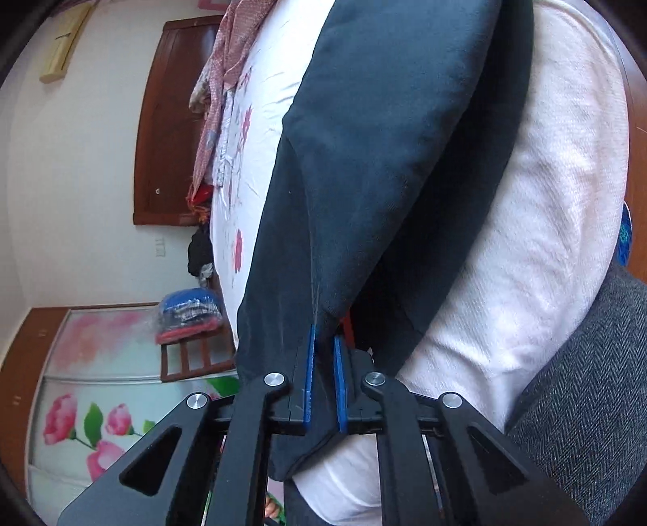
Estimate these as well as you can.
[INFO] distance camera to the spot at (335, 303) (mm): 109
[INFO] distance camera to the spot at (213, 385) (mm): 1389
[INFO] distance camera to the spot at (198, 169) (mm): 1156
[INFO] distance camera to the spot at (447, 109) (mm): 71
